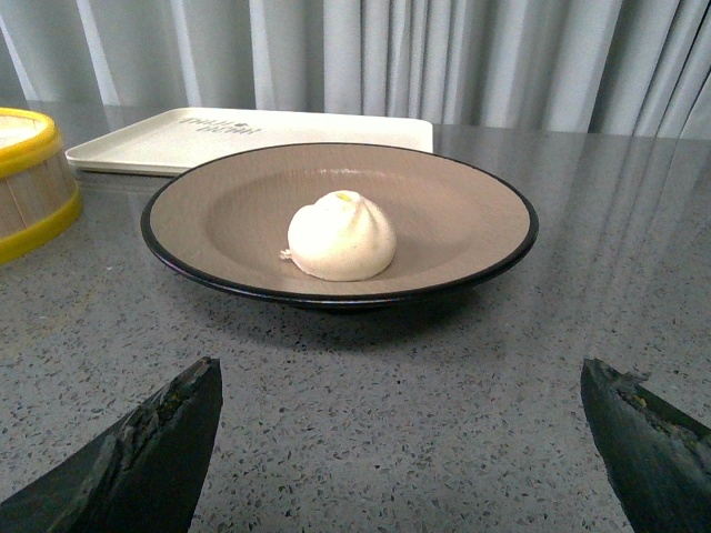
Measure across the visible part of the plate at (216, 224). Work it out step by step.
True size ≈ 20.4 cm
Edge pixels: (141, 225), (537, 225)
Size in the image = 537 - 141 = 396 px
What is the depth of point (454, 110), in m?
0.659
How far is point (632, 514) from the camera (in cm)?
8.4
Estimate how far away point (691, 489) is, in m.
0.071
